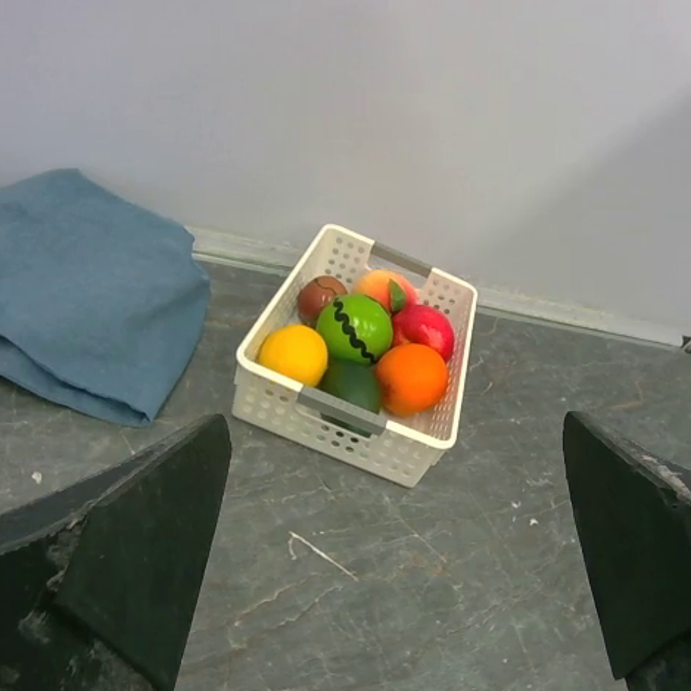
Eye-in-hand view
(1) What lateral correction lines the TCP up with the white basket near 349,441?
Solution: left: 45mm
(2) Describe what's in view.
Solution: A white perforated basket with grey handles holds several fruit-like items, including a green one with a wavy black line, an orange one and a yellow one. It sits on a dark grey, marble-patterned surface against a pale wall, with a blue cloth to its left. Two dark gripper fingers show at the lower left and right edges.
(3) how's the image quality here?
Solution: Evenly lit, slightly soft
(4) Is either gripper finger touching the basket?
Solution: No, both fingers are clear of the basket.
